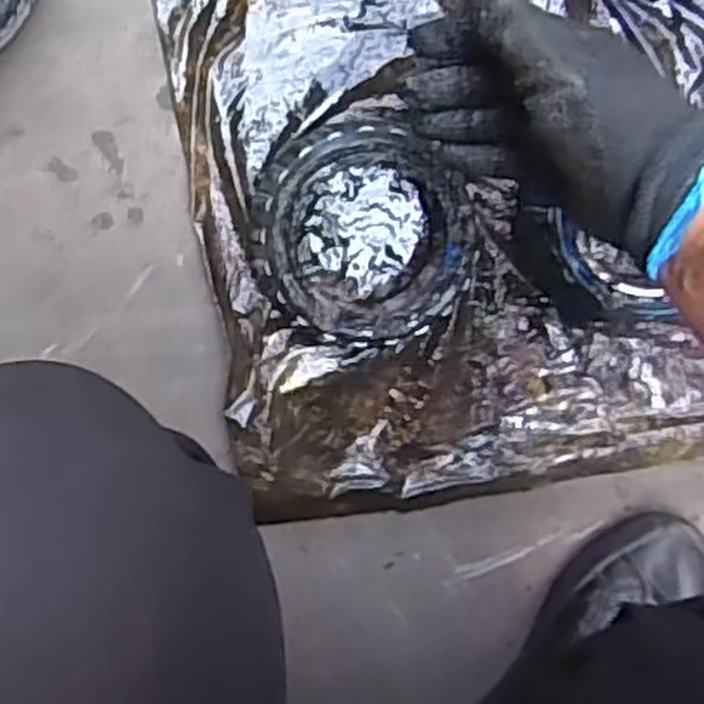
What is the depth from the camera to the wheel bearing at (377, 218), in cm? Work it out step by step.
Edges: (370, 112), (368, 347)
Physical span parallel to the image plane ≈ 14.2 cm
Span in pixels = √((370 - 368)² + (347 - 112)²) = 235 px
Focal length ≈ 910 px
Distance = focal length × physical span / span in pixels = 910 × 14.2 / 235 = 55.0 cm
